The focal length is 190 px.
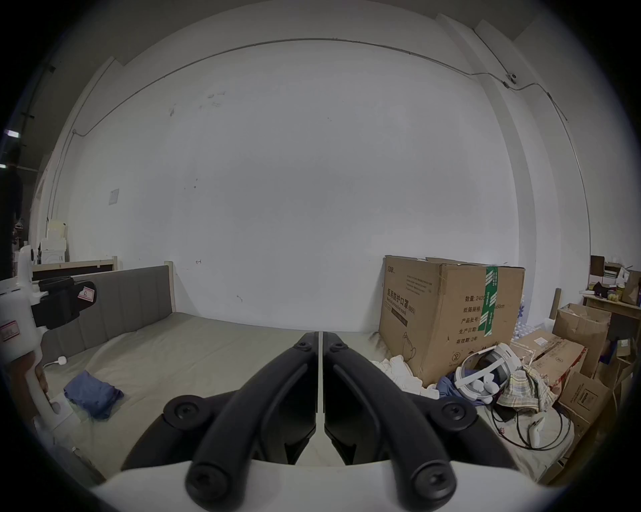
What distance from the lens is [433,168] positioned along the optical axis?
110.9 cm

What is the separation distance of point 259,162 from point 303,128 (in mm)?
384

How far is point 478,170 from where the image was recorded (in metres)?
1.10

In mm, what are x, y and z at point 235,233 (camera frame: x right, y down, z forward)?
(-548, -152, 1151)

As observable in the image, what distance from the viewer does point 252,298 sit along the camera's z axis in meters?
1.17

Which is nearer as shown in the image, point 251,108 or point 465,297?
point 465,297

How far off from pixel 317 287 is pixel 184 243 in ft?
3.33

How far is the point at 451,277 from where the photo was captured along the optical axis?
1.724 ft

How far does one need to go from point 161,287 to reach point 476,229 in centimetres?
235.5

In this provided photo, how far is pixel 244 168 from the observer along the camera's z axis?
113.1 centimetres

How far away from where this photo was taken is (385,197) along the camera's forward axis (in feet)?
3.70

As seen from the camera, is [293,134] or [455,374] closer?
[455,374]

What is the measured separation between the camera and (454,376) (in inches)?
19.38

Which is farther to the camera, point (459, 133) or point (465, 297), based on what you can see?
point (459, 133)

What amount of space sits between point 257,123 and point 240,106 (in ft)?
0.96

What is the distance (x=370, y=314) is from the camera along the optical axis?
1164 mm

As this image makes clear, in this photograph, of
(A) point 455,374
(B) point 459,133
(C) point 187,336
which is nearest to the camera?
(A) point 455,374

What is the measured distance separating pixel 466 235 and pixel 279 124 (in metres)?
1.58

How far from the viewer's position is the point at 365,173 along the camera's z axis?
112.2cm

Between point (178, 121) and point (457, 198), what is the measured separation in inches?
96.23

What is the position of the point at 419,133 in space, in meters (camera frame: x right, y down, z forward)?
(0.740, -0.923, 1.097)

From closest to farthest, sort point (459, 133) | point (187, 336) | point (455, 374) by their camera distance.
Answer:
point (455, 374) → point (187, 336) → point (459, 133)

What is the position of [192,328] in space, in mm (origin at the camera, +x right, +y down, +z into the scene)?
(-779, 440, 938)
